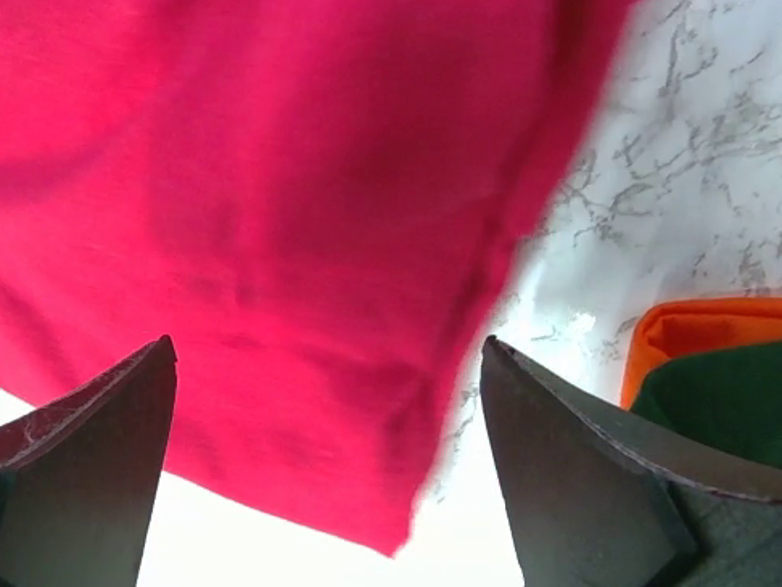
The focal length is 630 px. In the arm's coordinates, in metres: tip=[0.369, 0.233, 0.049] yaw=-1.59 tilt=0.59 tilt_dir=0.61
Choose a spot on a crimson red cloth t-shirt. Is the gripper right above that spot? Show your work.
Crimson red cloth t-shirt: at (261, 123)
Where the gripper would land: (365, 307)
Error right in the picture ≈ -0.027 m
Error up in the picture ≈ 0.049 m
Picture right, in the arm's axes = (cos(yaw), sin(yaw)) = (cos(-1.59), sin(-1.59)) = (-0.019, -1.000)
Picture up, in the arm's axes = (-sin(yaw), cos(yaw)) = (1.000, -0.019)
Move = error right × picture right + error up × picture up = -0.027 × (-0.019, -1.000) + 0.049 × (1.000, -0.019) = (0.050, 0.026) m
Target = tip + move = (0.369, 0.233) + (0.050, 0.026) = (0.419, 0.259) m
Length of the move = √(0.050² + 0.026²) = 0.056 m
Lined up (within 0.02 m)? 0.056 ≥ 0.02, so no
